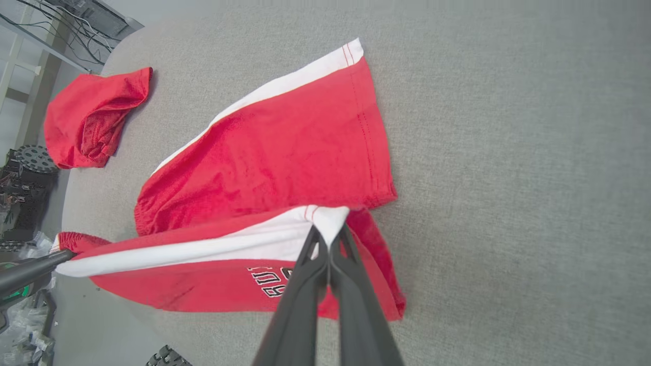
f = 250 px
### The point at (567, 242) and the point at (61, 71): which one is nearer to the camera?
The point at (567, 242)

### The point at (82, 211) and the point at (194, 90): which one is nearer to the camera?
The point at (194, 90)

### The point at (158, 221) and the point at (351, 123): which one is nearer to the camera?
The point at (351, 123)

